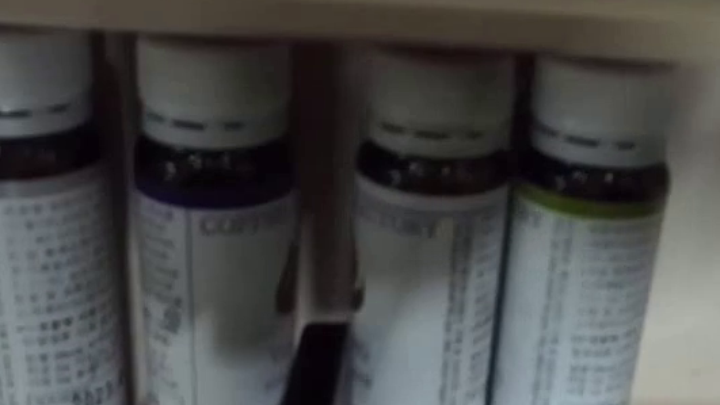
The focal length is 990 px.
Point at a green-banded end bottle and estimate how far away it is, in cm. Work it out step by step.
Pixel: (574, 346)
Edge pixels: (504, 273), (648, 293)
Apparent span = sqrt((648 - 504)^2 + (293 - 273)^2) = 145 px
True span ≈ 2.3 cm
Distance from the camera = focal length * true span / apparent span = 990 * 2.3 / 145 = 15.7 cm
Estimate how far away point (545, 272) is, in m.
0.152
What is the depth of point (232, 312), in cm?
15.2
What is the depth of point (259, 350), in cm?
15.6
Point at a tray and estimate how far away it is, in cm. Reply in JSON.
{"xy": [376, 3], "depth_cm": 13.0}
